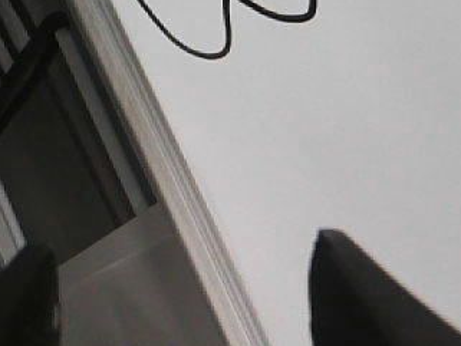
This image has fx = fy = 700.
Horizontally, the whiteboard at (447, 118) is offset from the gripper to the right.
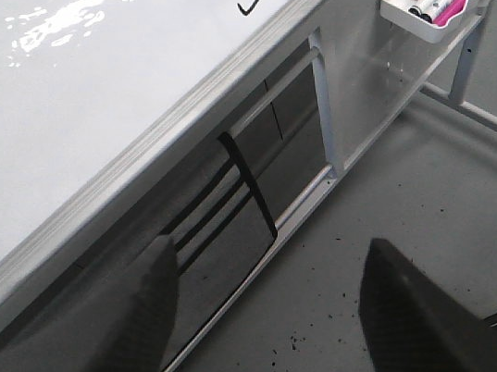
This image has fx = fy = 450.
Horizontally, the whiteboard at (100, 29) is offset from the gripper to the left.
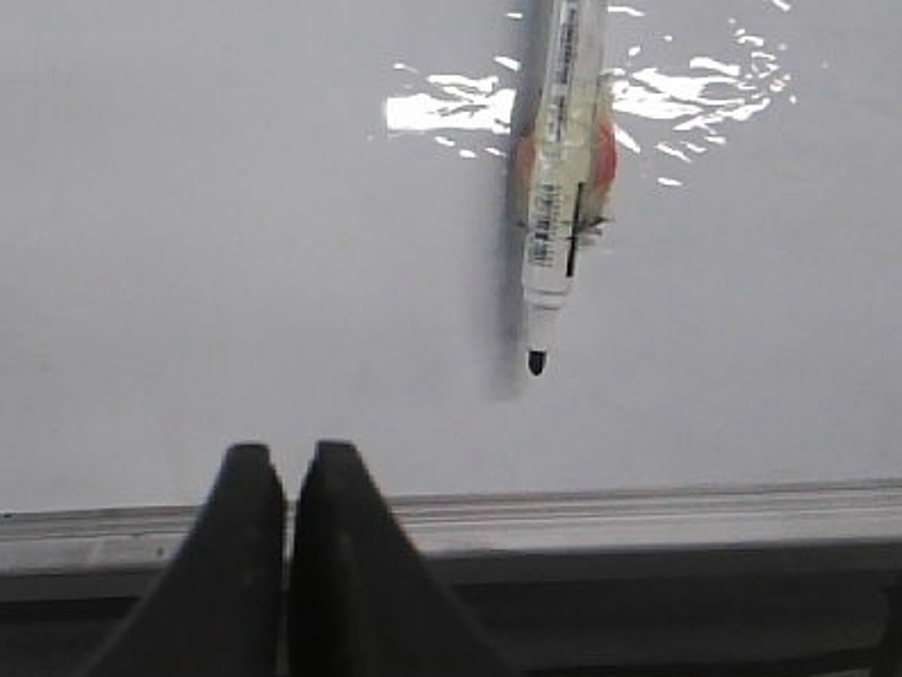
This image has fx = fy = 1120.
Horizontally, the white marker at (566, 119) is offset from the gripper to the right.
